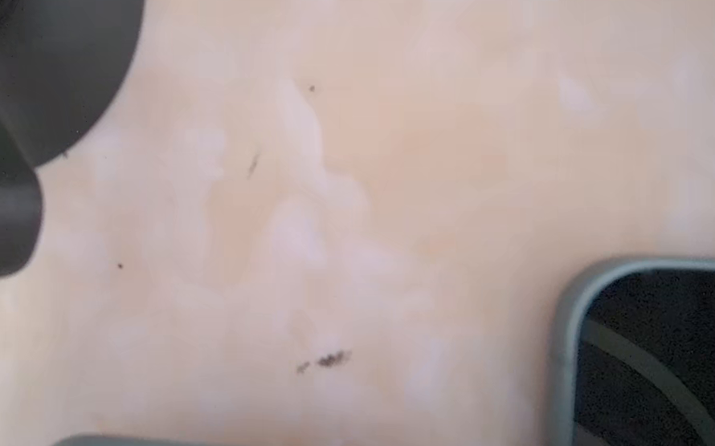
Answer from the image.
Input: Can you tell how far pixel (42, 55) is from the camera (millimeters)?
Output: 92 mm
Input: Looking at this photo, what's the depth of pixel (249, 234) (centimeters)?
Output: 9.8 cm
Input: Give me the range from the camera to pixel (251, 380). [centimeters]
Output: 9.9 cm
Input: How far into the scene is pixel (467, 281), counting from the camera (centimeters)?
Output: 10.2 cm
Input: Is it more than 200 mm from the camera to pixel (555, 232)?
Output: No
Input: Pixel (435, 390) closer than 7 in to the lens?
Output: Yes
